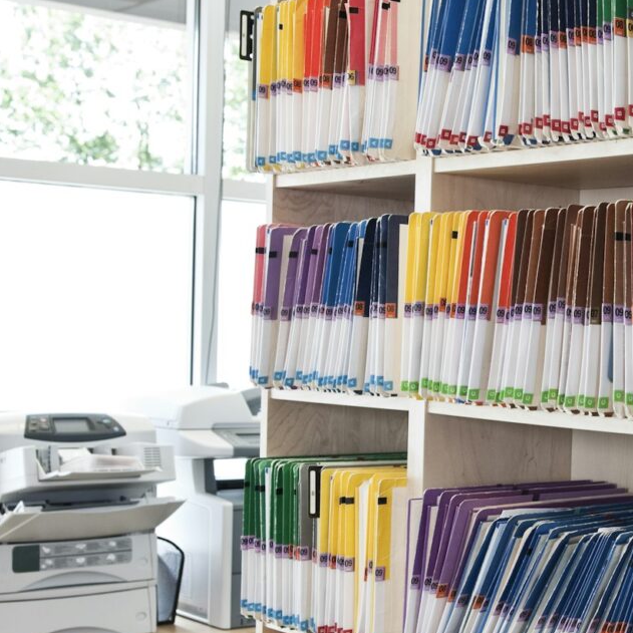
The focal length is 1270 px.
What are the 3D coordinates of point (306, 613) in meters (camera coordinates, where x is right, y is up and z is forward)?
(-0.02, -0.52, 2.21)

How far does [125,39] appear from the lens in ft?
13.1

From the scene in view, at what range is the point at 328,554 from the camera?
216cm

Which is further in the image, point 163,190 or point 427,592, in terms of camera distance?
point 163,190

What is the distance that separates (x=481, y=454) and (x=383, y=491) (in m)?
0.19

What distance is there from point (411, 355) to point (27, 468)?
1249 mm

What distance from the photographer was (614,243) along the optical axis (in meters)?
1.76

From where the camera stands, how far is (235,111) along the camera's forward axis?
13.7ft

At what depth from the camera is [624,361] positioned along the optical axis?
1749 mm

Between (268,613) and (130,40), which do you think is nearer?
(268,613)

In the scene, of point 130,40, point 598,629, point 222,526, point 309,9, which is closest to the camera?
point 598,629

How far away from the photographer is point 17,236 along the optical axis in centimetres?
379

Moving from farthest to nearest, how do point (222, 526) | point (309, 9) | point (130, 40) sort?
point (130, 40) → point (222, 526) → point (309, 9)

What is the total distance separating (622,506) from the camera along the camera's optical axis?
202cm

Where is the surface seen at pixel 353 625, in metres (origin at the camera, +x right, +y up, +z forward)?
(0.06, -0.52, 2.11)

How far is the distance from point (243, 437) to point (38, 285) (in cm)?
86

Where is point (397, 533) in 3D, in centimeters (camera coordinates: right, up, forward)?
(13, -36, 207)

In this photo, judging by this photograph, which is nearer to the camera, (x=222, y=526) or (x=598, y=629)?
(x=598, y=629)

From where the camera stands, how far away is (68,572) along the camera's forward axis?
123 inches

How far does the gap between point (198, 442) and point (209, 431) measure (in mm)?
86

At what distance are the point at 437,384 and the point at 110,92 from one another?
7.39ft

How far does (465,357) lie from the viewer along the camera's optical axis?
195 cm

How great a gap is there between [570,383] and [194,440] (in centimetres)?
169
